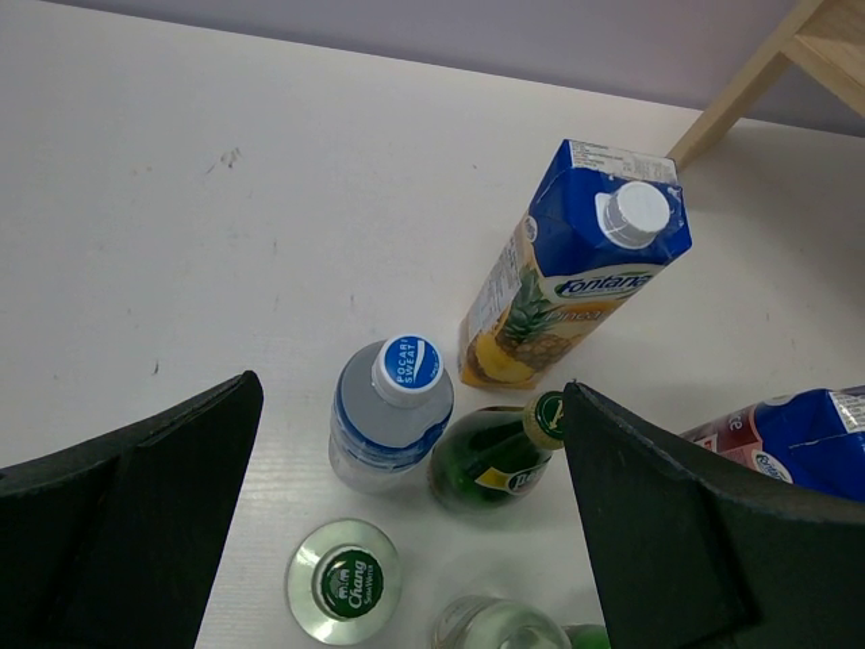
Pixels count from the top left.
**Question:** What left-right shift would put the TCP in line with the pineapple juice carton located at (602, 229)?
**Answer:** Right: 9.0 cm

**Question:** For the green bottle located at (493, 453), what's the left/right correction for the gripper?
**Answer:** Right: 4.2 cm

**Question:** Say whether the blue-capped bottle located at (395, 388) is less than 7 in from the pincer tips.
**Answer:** Yes

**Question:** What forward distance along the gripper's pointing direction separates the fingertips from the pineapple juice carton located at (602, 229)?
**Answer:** 12.6 cm

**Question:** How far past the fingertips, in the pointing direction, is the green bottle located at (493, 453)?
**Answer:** 5.9 cm

